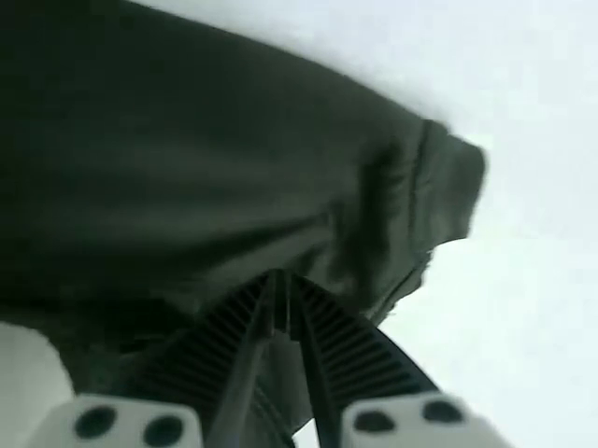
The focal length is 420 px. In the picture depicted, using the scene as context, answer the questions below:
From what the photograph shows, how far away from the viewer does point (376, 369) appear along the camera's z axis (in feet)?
0.298

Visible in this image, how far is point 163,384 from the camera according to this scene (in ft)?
0.280

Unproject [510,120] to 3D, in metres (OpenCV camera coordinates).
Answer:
(0.086, -0.044, 0.181)

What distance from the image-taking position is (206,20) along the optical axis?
16.6 centimetres

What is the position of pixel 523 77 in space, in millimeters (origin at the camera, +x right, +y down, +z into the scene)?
(89, -61, 176)

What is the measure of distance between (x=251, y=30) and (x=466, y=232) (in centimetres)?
12.7

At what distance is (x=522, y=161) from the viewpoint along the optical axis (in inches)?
7.30

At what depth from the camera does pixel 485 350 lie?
0.211 meters

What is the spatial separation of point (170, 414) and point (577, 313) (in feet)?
0.674

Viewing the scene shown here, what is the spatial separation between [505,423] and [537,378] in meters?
0.030

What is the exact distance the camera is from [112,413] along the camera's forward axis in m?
0.074

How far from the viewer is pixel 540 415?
8.79 inches

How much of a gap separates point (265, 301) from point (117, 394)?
0.046m

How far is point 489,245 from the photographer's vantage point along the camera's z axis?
7.71 inches

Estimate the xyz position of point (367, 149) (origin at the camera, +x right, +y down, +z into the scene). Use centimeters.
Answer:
(2.4, -3.1, 17.3)

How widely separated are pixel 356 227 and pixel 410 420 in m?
0.111

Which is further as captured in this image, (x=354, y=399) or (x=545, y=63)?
(x=545, y=63)

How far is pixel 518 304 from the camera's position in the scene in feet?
0.672

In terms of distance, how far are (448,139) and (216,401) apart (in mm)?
143

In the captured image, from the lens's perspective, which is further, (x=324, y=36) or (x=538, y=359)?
(x=538, y=359)

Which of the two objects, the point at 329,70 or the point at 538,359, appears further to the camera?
the point at 538,359

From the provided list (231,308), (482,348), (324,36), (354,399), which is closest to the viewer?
(354,399)

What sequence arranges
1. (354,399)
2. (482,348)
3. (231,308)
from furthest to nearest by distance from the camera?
(482,348) > (231,308) > (354,399)
